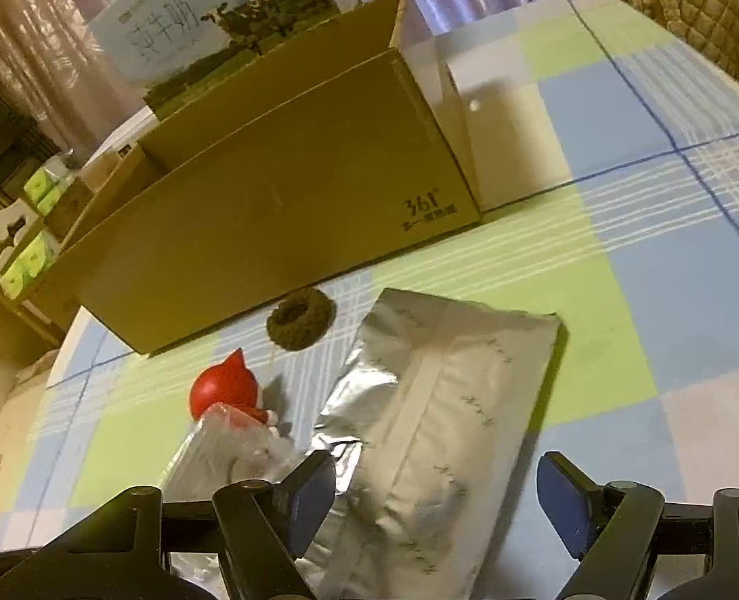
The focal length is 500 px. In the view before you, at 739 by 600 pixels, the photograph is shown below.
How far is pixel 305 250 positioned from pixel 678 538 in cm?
30.4

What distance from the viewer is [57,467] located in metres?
0.413

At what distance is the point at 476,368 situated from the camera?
207 millimetres

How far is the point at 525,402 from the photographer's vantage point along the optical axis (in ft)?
0.660

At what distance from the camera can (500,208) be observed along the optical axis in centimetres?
32.8

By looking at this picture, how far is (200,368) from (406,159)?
227mm

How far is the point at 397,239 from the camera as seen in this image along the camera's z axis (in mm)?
337

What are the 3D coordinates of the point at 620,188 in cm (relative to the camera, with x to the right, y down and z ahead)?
(15.3, -7.2, 28.2)

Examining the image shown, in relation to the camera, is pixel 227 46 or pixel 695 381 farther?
pixel 227 46

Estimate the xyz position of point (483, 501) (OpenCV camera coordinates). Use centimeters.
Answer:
(4.2, 7.6, 17.7)

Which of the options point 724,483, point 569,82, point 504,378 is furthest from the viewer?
point 569,82

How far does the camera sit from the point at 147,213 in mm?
325

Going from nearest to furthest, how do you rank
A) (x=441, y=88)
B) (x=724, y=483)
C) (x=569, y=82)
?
(x=724, y=483)
(x=441, y=88)
(x=569, y=82)

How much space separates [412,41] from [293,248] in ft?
0.525

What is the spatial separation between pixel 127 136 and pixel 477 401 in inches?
24.92

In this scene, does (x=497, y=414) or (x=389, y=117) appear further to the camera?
(x=389, y=117)

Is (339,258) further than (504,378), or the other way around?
(339,258)

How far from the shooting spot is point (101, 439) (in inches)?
15.73

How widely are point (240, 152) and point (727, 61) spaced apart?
0.658 metres

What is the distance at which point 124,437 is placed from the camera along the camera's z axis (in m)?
0.381

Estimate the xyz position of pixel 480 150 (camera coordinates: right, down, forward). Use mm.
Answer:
(86, -120, 386)

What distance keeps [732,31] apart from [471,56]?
379mm

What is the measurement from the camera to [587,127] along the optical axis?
34.0 centimetres
